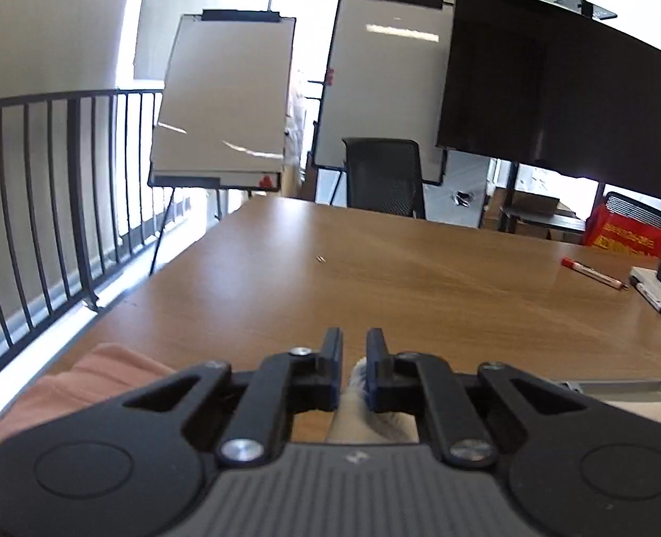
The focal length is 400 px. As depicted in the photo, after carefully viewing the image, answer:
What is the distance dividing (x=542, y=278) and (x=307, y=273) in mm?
352

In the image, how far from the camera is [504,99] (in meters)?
1.22

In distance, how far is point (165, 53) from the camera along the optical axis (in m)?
1.49

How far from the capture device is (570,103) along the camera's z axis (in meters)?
1.17

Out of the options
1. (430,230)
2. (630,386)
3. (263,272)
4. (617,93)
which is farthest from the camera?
(617,93)

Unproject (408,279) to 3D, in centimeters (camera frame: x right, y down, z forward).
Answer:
(9.8, 1.4, 48.9)

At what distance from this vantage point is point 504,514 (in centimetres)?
4.8

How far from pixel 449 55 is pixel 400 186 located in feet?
1.69

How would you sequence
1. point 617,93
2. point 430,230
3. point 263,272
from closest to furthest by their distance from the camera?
point 263,272 → point 430,230 → point 617,93

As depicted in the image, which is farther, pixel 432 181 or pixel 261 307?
pixel 432 181

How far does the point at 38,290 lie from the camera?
0.99m

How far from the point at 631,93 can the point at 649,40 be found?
3.940 ft

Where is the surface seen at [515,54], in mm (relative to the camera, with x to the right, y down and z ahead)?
(660, -769, 1144)

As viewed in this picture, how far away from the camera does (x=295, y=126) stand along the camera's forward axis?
4.967 feet

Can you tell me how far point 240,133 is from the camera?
1.39 meters

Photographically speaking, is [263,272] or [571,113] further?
[571,113]

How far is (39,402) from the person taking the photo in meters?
0.17

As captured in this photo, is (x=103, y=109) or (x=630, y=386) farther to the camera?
(x=103, y=109)

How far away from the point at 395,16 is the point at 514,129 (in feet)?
2.11

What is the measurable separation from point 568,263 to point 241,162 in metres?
1.16

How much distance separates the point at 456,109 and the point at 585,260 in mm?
847

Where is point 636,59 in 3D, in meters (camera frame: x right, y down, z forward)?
(1.215, -0.818, 1.033)

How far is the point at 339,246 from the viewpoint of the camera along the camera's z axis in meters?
0.57
